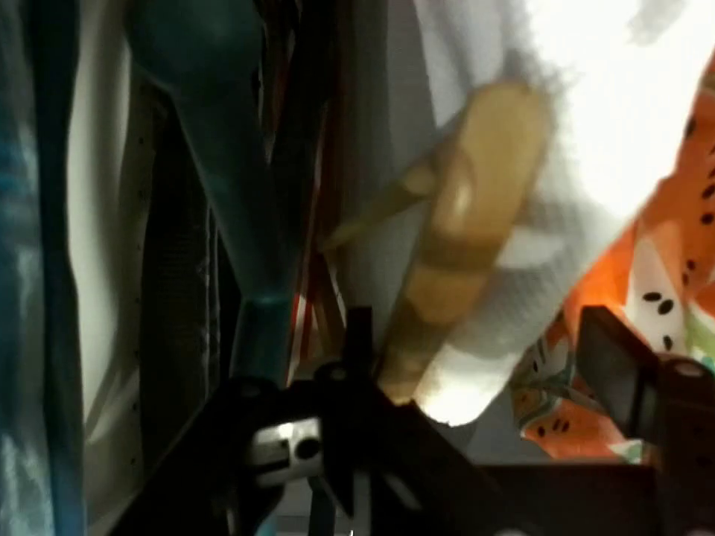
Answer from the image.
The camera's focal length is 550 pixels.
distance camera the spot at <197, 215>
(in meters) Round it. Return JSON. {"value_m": 0.29}
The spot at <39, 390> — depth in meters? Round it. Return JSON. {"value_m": 0.16}
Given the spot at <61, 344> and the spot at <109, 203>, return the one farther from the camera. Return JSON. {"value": "spot at <109, 203>"}
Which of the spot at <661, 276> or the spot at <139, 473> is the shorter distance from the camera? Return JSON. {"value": "spot at <661, 276>"}
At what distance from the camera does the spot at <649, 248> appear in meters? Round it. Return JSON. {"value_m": 0.20}
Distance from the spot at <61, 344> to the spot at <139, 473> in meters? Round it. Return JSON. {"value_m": 0.20}
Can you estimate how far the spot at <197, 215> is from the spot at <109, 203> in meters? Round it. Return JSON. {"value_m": 0.04}
